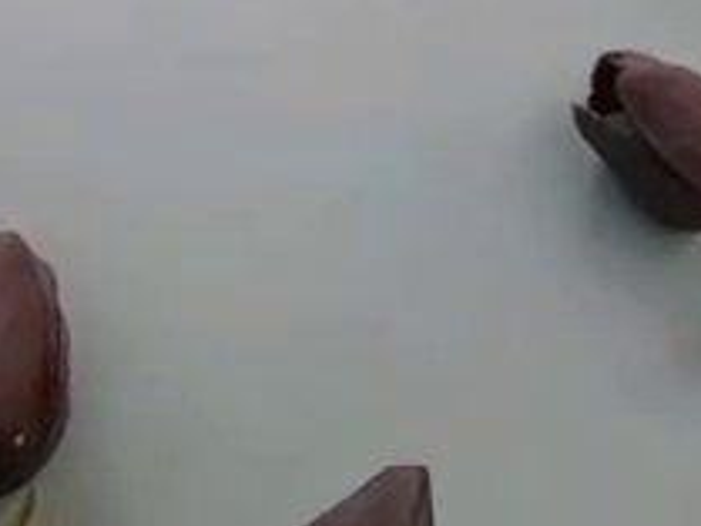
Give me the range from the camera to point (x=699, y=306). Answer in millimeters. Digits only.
253
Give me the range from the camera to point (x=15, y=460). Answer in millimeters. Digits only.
193
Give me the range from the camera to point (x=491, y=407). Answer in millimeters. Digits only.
236
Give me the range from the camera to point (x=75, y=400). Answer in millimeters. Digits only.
220
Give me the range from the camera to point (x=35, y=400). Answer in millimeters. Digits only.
197
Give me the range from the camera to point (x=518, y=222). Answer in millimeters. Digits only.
251
